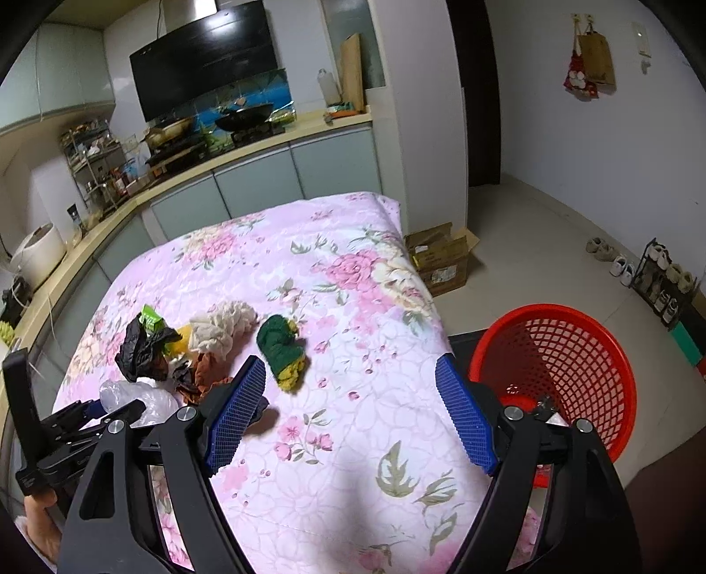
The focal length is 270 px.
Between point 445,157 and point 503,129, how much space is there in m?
1.473

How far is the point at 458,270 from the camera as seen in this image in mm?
1158

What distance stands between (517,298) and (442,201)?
573mm

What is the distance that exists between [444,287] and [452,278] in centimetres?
5.4

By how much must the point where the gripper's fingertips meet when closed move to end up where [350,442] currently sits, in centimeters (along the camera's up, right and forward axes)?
(-8.1, -0.2, 5.7)

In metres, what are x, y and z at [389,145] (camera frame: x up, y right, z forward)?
(0.593, 0.159, 1.004)

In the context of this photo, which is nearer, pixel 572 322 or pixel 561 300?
pixel 572 322

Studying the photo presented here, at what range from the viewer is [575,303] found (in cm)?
98.7

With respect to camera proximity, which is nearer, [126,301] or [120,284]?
[126,301]

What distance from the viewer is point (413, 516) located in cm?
13.4

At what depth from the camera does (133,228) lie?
0.922m

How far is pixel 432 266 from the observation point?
1.109 meters

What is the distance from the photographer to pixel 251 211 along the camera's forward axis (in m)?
1.184

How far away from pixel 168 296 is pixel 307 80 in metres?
1.560

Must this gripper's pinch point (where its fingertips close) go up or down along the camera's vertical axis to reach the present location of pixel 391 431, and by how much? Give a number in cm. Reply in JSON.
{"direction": "down", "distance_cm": 7.2}

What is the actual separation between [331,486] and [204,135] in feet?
5.977

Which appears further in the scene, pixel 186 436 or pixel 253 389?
pixel 253 389

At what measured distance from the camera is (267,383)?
24.4 cm

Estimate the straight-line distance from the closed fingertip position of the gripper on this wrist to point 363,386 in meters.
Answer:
0.103

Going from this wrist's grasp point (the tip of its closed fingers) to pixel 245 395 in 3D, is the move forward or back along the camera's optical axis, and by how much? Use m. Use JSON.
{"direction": "back", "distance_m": 0.037}

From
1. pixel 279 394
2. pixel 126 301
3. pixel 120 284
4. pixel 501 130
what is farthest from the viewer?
pixel 501 130

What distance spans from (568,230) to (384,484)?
6.584 ft

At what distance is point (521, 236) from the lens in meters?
1.437

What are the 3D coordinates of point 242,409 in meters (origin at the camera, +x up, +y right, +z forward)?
(-0.044, -0.040, 0.088)

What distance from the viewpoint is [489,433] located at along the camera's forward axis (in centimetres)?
6.6

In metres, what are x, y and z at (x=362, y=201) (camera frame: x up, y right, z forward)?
(0.170, 0.023, 0.507)

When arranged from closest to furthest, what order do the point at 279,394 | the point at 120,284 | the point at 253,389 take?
the point at 253,389 → the point at 279,394 → the point at 120,284
